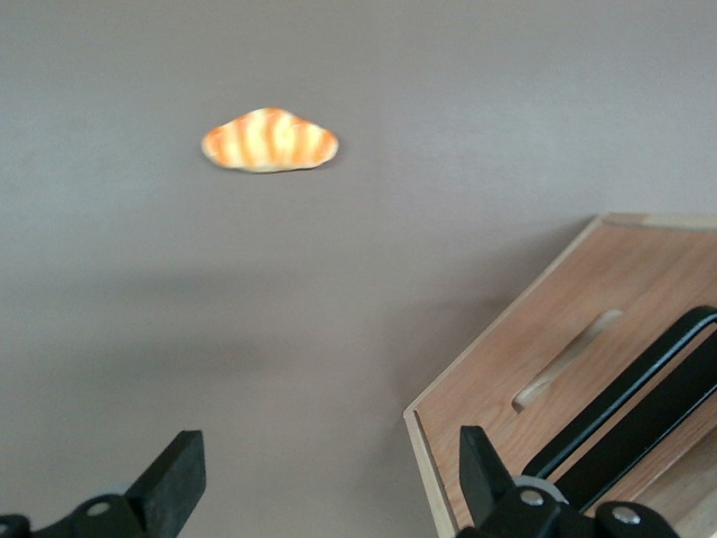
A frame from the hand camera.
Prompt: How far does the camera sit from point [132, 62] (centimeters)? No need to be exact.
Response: Depth: 45 cm.

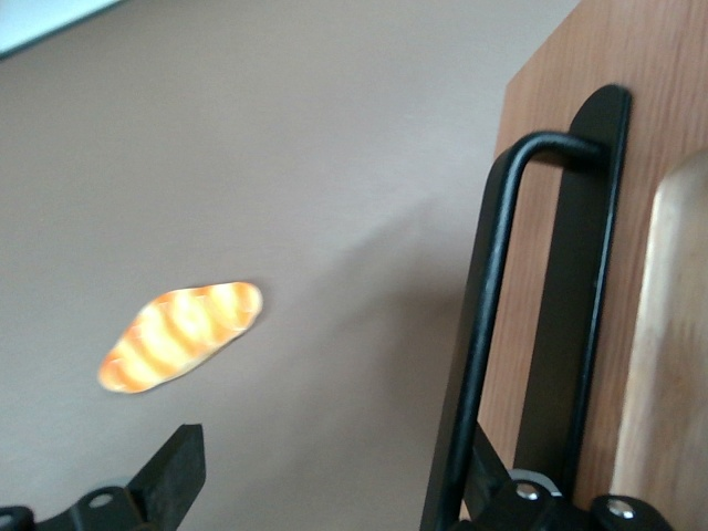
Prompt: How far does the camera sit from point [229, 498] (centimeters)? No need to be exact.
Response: Depth: 36 cm.

